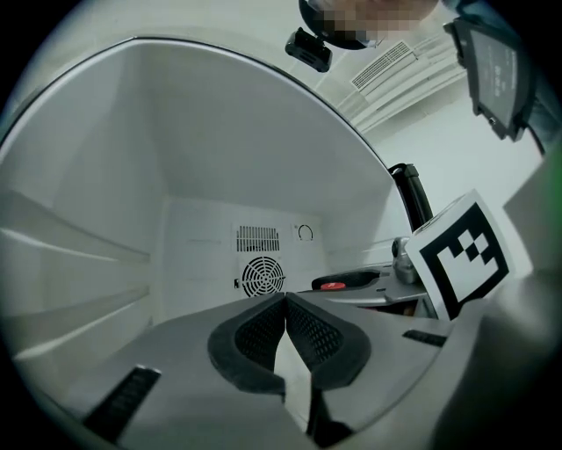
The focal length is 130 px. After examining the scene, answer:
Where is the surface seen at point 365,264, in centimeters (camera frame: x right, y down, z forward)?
(17.2, 7.8, 23.8)

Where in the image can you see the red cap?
[332,286]

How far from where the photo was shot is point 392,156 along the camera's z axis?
136.4cm

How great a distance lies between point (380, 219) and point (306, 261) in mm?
181

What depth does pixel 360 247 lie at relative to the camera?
25.1 centimetres

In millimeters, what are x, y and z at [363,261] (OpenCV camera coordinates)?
(170, 73, 242)

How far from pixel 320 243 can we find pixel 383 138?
225.2 cm

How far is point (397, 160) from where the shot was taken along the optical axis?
1.319 metres

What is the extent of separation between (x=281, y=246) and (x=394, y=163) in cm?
206.2

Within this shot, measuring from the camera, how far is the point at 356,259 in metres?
0.256

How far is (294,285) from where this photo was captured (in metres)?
0.268

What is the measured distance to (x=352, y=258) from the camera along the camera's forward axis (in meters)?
0.264

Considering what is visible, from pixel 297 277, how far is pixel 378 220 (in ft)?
0.667

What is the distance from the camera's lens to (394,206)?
0.653 feet

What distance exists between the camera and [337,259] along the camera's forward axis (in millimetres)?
296
